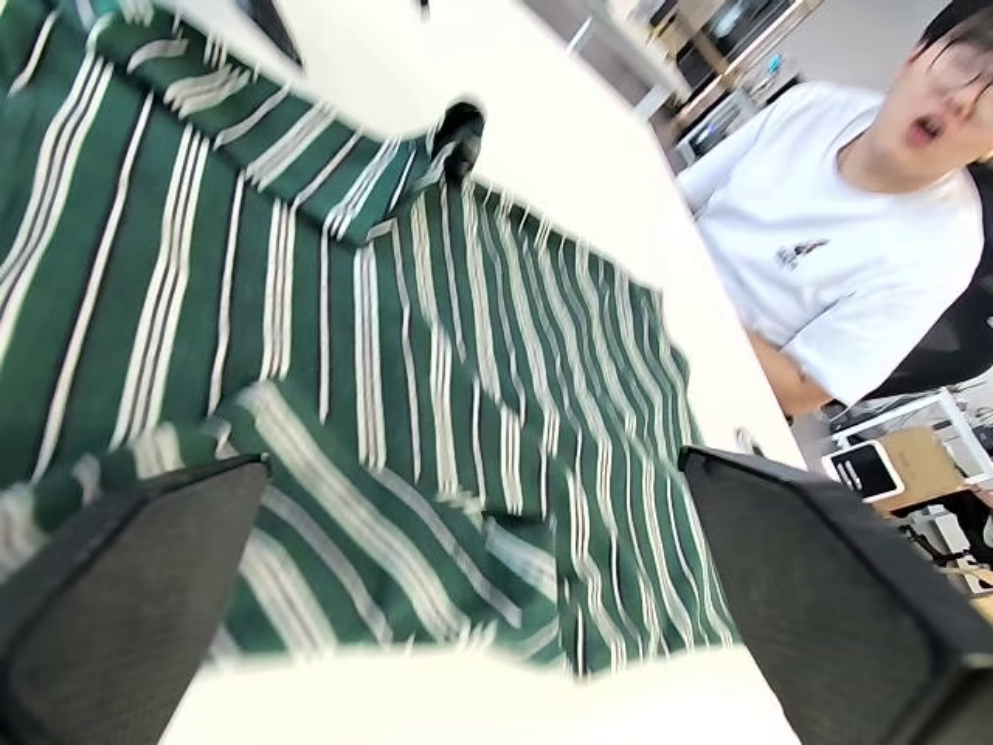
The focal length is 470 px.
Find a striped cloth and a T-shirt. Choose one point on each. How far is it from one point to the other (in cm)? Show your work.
Striped cloth: at (239, 272), depth ≈ 17.5 cm
T-shirt: at (843, 272), depth ≈ 72.6 cm
Gap in the image plane ≈ 65.6 cm
Depth gap = 72.6 − 17.5 = 55.1 cm
Distance = √(gap in the image plane² + depth gap²) = √(65.6² + 55.1²) = 85.7 cm
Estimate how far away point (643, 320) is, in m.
0.391
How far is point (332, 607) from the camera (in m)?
0.138
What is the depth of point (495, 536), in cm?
19.0
